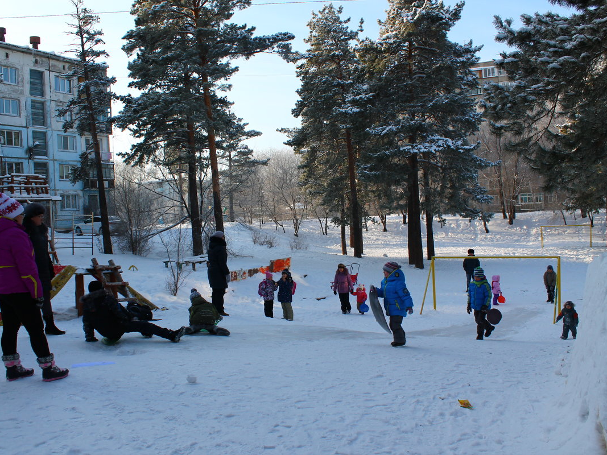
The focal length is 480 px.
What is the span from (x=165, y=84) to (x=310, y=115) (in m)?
9.77

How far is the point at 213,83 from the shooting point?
22248mm

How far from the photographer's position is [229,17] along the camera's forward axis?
22.9 meters

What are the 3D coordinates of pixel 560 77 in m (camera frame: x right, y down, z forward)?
(6.16, -3.61, 11.56)

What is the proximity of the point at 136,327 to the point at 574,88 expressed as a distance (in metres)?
11.4

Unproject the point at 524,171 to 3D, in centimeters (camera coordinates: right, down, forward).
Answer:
(2377, -602, 5176)

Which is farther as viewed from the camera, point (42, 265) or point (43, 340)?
point (42, 265)

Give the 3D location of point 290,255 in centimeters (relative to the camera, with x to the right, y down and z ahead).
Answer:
(-80, 171, 2880)

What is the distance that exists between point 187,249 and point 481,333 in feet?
70.2

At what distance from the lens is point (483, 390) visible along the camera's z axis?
5.33 metres

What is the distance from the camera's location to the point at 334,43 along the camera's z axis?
29.4 metres

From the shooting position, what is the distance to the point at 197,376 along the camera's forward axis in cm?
539

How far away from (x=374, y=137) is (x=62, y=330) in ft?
65.4

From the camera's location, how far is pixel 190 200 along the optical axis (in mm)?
25789

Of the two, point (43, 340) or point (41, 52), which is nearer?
point (43, 340)

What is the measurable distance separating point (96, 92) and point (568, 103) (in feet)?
74.2

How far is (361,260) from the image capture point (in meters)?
29.1

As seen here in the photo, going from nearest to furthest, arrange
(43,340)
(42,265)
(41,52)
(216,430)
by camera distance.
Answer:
(216,430) → (43,340) → (42,265) → (41,52)

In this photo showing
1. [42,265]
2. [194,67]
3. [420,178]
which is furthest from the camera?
[420,178]

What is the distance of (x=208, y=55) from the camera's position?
70.4 ft

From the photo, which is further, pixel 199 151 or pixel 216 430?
pixel 199 151

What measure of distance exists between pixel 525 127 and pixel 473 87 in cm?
1301

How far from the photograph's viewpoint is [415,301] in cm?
1838
